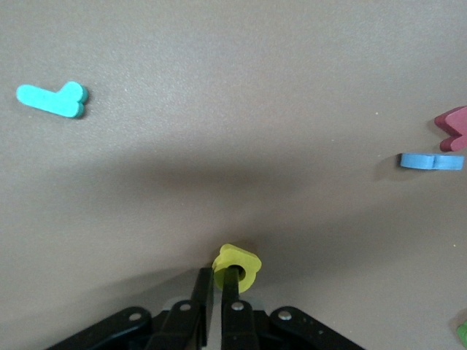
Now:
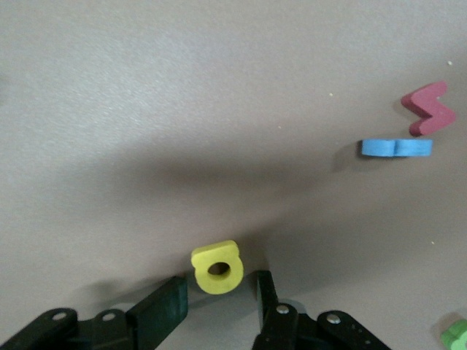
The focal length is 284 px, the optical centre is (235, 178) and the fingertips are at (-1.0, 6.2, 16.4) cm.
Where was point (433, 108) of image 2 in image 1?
[463, 128]
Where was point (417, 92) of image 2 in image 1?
[451, 114]
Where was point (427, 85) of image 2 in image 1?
[460, 108]
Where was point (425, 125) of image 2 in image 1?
[455, 143]
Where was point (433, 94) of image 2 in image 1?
[464, 116]
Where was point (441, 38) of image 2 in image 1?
out of view
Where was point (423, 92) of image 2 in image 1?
[456, 113]
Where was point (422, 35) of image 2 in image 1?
[455, 64]
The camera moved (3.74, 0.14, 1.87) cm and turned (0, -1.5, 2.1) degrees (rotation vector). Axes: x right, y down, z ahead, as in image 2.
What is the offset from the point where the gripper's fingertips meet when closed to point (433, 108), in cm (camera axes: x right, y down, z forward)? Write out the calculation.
Same point in image 1: (463, 128)
Lens distortion: small
Corrected for the turn = (463, 128) rotated by (0, 1.5, -2.1) degrees = (473, 118)
Disparity in x = 473 - 433 = 40 px
Pixels from centre = 473 - 235 = 238 px
Depth = (focal length × move right - pixels from centre × move ahead) / disparity = (284 × 3.74 - 238 × 1.87) / 40 = (1062.16 - 445.06) / 40 = 617.1 / 40 = 15.4 cm
Right of the camera = (x - centre x) × depth / focal length = (433 - 235) × 15.4 / 284 = 10.7 cm
Down from the camera = (y - centre y) × depth / focal length = (108 - 178) × 15.4 / 284 = -3.8 cm
Offset = (right, down, depth) - fingertips = (10.7, -3.8, 15.4) - (-1.0, 6.2, 16.4) = (11.7, -10.0, -1.0) cm
Between the fingers? no
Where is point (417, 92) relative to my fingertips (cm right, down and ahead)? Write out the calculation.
Same point in image 1: (451, 114)
Lens distortion: small
Corrected for the turn = (451, 114) rotated by (0, 1.5, -2.1) degrees = (460, 105)
Disparity in x = 460 - 417 = 43 px
Pixels from centre = 460 - 235 = 225 px
Depth = (focal length × move right - pixels from centre × move ahead) / disparity = (284 × 3.74 - 225 × 1.87) / 43 = (1062.16 - 420.75) / 43 = 641.41 / 43 = 14.9 cm
Right of the camera ≈ 9.7 cm
Down from the camera ≈ -4.5 cm
Offset = (right, down, depth) - fingertips = (9.7, -4.5, 14.9) - (-1.0, 6.2, 16.4) = (10.7, -10.7, -1.5) cm
Between the fingers? no
